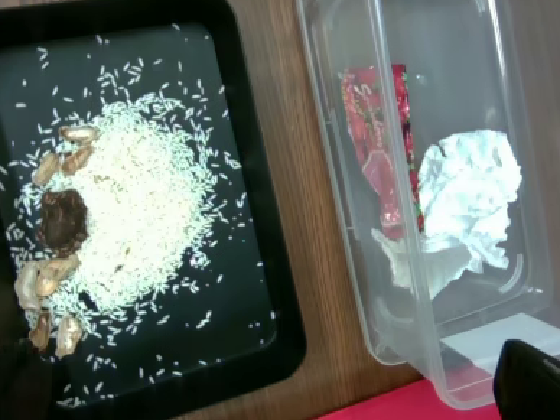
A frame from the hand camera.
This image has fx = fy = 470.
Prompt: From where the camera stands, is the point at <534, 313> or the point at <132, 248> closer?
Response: The point at <132, 248>.

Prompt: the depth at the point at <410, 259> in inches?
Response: ~11.1 inches.

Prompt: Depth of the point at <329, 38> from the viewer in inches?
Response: ~14.1 inches.

